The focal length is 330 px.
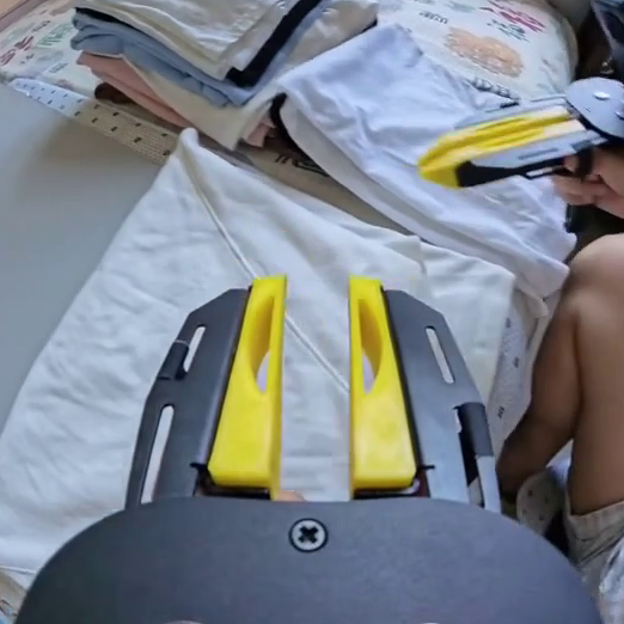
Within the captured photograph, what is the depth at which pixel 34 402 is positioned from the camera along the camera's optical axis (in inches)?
9.30

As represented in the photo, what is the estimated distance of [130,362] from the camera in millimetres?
249

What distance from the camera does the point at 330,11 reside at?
0.983ft

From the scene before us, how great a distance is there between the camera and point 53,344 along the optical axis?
25.4cm

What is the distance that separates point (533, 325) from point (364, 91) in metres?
0.299

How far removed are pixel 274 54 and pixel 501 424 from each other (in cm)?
43.2

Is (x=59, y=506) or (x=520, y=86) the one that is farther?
(x=520, y=86)

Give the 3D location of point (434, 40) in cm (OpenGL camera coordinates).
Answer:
(22.3, 48.3, -45.0)

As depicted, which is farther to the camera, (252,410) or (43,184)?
(43,184)

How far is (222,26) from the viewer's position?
0.267 metres

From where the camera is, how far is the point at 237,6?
261 millimetres

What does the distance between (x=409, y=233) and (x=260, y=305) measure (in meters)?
0.241

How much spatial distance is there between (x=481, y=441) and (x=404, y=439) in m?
0.018

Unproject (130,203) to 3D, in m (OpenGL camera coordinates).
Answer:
(-0.196, 0.112, -0.317)

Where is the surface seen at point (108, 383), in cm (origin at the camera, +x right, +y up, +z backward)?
(-16.6, -6.2, -24.4)

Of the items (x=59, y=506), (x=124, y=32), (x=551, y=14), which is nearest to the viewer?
(x=59, y=506)

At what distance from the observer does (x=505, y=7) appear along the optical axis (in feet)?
1.830

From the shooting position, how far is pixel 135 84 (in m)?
0.331

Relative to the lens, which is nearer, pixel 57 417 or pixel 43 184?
pixel 57 417

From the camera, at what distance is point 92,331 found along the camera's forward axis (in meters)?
0.258

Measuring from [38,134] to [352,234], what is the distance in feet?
1.713

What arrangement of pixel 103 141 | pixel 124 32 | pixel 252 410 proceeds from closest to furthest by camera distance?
pixel 252 410, pixel 124 32, pixel 103 141

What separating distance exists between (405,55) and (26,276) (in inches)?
21.44
